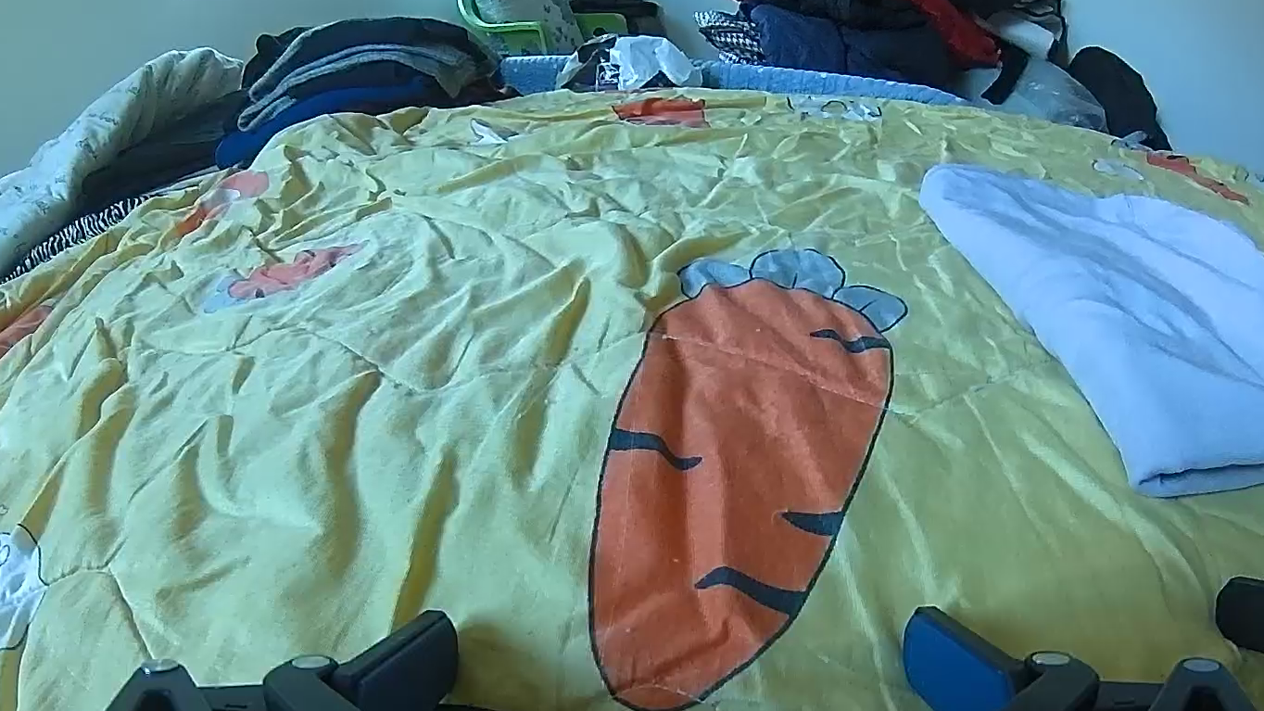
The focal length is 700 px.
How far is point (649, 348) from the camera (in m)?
0.244
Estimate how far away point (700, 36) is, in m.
2.247
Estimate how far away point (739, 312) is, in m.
0.266
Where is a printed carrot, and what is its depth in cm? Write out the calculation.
Pixel: (744, 475)
Endpoints: (608, 434), (840, 528)
Size in pixels = √((840 - 608)² + (528 - 434)²) = 250 px
Actual size ≈ 7.2 cm
Depth = focal length · actual size / size in pixels = 700 · 7.2 / 250 = 20.2 cm
